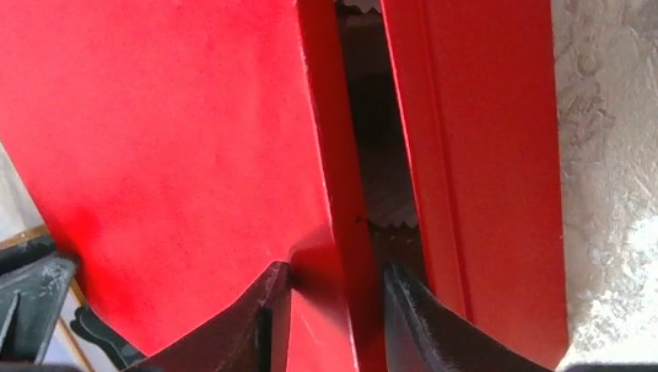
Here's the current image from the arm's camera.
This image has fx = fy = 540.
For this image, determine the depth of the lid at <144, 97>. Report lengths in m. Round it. 0.16
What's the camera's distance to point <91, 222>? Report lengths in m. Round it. 0.25
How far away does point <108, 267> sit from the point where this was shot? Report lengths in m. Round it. 0.26
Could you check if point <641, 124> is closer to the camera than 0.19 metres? yes
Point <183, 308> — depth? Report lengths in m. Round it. 0.21
